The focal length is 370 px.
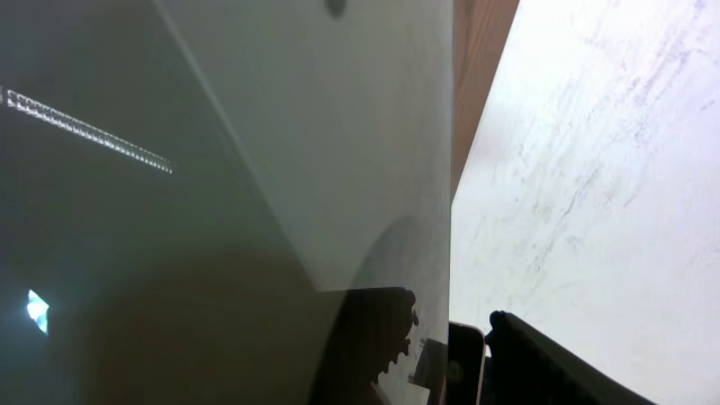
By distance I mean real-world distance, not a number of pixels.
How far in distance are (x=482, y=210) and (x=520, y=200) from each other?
2.43 inches

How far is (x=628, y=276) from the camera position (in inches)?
14.72

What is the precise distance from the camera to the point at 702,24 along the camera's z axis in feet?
0.865

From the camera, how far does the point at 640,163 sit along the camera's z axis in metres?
0.327

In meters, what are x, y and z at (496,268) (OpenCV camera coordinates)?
(0.188, 0.091, 0.513)

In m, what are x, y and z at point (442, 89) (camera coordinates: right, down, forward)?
(0.078, -0.112, 0.357)

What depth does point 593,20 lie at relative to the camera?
0.313m

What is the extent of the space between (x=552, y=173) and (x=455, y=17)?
0.199 m

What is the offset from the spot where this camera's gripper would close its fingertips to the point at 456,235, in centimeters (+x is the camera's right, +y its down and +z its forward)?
(14.2, 1.5, 45.7)

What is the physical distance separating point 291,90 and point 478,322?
52.9cm

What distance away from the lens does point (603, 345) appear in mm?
427

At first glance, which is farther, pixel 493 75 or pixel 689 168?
pixel 493 75

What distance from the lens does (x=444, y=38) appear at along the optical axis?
0.319m

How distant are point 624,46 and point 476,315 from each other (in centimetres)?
42.2

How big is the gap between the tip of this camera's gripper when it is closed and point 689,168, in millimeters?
347

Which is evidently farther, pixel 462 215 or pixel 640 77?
pixel 462 215

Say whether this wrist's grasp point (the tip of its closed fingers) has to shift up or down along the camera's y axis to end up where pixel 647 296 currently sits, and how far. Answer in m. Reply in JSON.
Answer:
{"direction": "down", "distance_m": 0.061}

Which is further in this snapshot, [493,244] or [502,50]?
[493,244]

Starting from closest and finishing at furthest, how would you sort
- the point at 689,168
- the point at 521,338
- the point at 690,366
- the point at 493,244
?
the point at 521,338
the point at 689,168
the point at 690,366
the point at 493,244

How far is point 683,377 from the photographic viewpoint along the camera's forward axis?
37.3cm

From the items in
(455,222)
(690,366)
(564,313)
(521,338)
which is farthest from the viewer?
(455,222)

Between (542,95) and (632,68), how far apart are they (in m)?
0.080

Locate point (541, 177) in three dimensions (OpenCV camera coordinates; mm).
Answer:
(200, -29, 407)

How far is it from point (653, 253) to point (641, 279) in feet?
0.108

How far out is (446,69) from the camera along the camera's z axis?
0.342m

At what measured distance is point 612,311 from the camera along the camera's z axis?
1.318 feet

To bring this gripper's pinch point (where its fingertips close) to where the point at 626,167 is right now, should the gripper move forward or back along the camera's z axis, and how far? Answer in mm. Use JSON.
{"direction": "forward", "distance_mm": 242}
